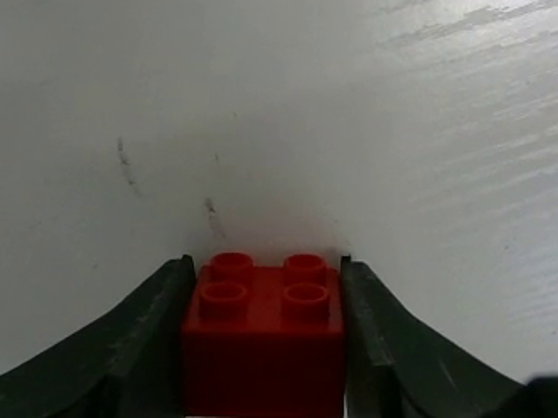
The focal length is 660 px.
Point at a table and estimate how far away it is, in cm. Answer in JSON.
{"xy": [509, 41], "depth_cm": 13.3}
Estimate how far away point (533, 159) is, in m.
0.140
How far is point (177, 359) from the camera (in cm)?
12.0
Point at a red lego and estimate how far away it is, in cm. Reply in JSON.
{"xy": [260, 353], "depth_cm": 12.2}
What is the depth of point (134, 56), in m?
0.136
